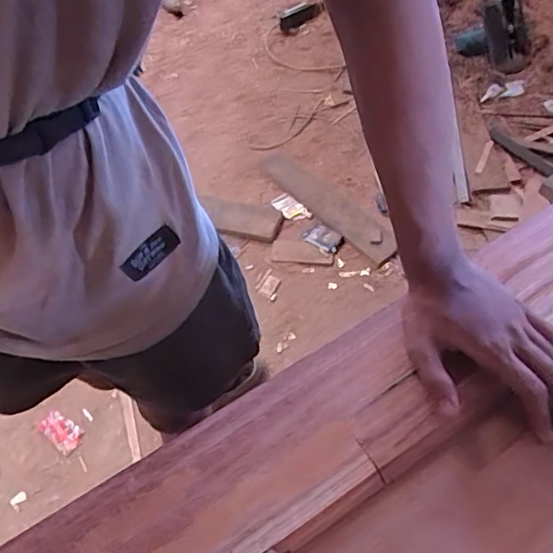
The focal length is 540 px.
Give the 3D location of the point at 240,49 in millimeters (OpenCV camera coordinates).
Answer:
(-152, -953, 2245)

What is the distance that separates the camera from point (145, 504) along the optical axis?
1.275 ft

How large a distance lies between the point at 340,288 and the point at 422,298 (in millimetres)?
1099

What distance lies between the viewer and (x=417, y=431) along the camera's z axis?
0.407 m

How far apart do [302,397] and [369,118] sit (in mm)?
214

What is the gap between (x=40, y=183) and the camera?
406 mm

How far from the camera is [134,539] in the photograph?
37.7 cm

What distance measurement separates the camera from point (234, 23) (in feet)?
7.708

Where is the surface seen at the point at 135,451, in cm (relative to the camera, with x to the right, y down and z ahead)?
(-33.2, 41.5, 133.1)

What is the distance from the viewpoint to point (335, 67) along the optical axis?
211.2 cm

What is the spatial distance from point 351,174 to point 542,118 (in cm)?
67.3

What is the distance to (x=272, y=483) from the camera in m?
0.394

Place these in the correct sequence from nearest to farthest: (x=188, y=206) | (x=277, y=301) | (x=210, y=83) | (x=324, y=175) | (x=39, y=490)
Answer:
1. (x=188, y=206)
2. (x=39, y=490)
3. (x=277, y=301)
4. (x=324, y=175)
5. (x=210, y=83)

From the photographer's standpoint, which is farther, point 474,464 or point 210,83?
point 210,83

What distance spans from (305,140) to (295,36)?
0.690 m

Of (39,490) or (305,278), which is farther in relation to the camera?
(305,278)

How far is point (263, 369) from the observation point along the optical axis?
55.71 inches

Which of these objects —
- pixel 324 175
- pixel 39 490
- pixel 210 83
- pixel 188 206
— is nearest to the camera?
pixel 188 206

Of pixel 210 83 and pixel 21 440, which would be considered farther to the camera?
pixel 210 83

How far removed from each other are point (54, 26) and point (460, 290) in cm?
32.8

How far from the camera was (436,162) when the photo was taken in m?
0.389

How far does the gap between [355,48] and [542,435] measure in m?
0.302

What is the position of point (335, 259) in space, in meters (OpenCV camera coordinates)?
(0.171, -0.051, 1.572)
